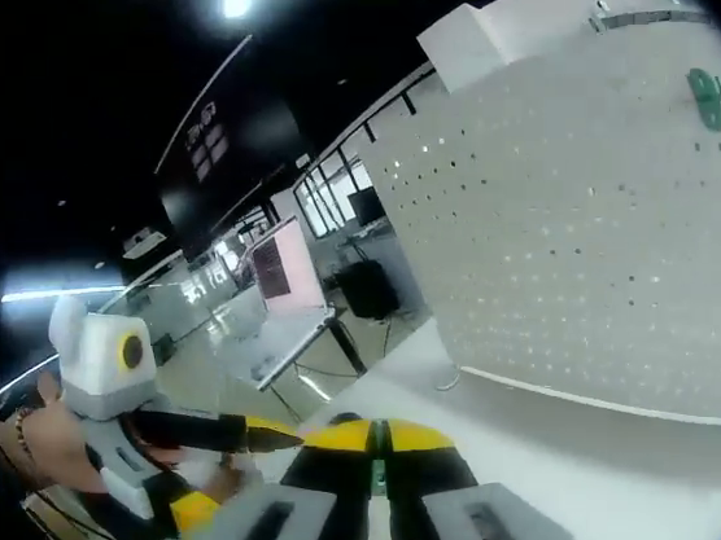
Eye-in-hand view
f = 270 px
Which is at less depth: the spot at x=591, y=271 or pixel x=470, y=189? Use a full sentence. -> When the spot at x=591, y=271 and pixel x=470, y=189 are compared by distance to the camera, the closer is the spot at x=591, y=271.
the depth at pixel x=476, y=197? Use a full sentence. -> Relative to the camera, pixel x=476, y=197 sits at a depth of 251 mm.
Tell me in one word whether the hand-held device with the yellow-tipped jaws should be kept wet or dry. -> Dry
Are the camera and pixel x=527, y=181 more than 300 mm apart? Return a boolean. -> false
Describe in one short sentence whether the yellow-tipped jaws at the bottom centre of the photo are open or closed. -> The yellow-tipped jaws are closed, with their tips together.
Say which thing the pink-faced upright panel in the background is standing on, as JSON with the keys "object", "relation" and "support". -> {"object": "pink-faced upright panel", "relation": "on", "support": "white table"}
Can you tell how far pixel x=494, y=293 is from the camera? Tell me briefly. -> The depth of pixel x=494, y=293 is 290 mm.
